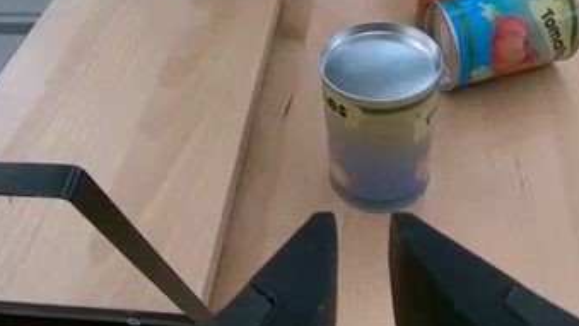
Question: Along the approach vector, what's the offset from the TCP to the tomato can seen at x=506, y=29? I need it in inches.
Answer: 11.5 inches

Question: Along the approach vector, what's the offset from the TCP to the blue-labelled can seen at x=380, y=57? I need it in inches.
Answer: 8.4 inches

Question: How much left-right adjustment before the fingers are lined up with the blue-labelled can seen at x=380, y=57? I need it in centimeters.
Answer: right 2.5 centimeters

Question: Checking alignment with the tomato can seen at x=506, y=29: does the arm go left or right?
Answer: right

